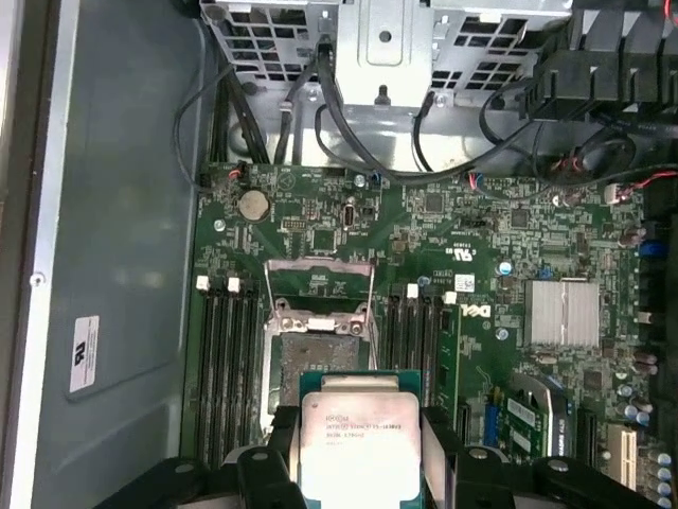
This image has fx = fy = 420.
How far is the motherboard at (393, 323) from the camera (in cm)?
28.2
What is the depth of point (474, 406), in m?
0.278
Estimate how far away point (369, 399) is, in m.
0.153
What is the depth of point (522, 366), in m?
0.278
